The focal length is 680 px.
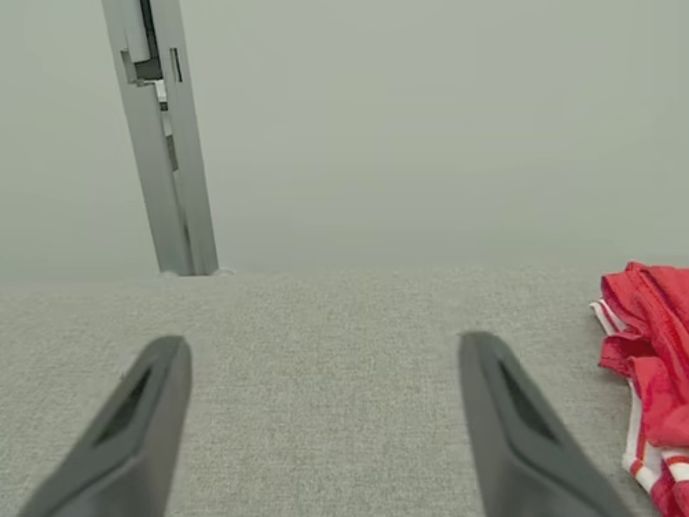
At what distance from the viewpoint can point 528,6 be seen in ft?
2.329

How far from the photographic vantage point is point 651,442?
11.21 inches

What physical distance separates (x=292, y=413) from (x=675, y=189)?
0.617 m

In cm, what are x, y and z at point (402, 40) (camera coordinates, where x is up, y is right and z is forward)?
(22.6, 5.9, 72.5)

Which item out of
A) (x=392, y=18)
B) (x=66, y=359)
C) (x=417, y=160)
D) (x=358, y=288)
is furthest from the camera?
(x=417, y=160)

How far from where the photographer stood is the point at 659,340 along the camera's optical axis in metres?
0.338

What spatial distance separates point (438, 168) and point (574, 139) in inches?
5.83

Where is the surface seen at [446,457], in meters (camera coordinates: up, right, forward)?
(-0.091, 0.046, 0.308)

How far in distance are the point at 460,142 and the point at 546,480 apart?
709 mm

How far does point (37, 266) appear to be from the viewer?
833 millimetres

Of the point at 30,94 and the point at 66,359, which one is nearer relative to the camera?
the point at 66,359

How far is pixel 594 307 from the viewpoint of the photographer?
42.0 cm

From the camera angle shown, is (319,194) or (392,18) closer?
(392,18)

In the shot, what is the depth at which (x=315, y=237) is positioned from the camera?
0.816 meters

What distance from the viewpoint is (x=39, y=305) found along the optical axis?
0.470 m

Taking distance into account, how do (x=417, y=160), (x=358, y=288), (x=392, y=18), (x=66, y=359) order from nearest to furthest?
1. (x=66, y=359)
2. (x=358, y=288)
3. (x=392, y=18)
4. (x=417, y=160)

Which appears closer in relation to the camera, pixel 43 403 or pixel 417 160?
pixel 43 403

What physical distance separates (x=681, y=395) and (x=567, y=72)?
500 mm

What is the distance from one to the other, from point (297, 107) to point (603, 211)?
366mm

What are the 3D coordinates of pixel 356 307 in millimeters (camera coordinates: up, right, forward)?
(-33, 8, 449)

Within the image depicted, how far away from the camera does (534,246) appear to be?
81.1cm

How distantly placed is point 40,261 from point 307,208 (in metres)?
0.348

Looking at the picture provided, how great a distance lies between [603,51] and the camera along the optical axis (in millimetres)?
728
